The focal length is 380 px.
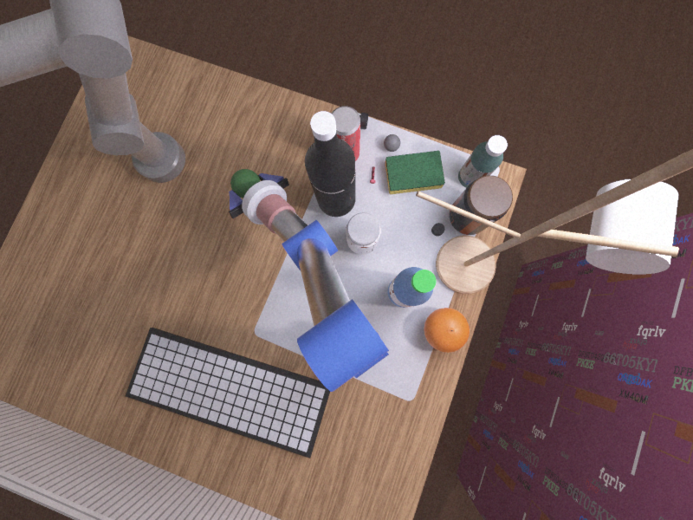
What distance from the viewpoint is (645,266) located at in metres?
0.434

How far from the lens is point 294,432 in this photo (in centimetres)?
68.3

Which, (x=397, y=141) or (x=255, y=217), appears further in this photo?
(x=397, y=141)

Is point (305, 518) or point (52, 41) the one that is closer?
point (52, 41)

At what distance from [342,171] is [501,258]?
3.588 ft

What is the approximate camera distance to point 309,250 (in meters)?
0.494

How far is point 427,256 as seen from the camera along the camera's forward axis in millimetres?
738

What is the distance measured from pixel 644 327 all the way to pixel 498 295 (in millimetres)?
710

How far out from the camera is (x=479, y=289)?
0.713 meters

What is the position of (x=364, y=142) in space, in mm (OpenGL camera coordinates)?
(36, 236, -774)

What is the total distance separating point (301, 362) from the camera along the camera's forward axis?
2.350 feet

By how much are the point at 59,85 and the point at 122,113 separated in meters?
1.458

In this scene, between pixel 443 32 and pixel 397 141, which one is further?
pixel 443 32

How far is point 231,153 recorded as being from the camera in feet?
2.555

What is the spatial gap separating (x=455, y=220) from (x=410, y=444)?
1.357 ft

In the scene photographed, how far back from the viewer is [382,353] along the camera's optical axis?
0.328 m

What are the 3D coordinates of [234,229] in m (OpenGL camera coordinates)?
(-0.221, 0.061, -0.756)
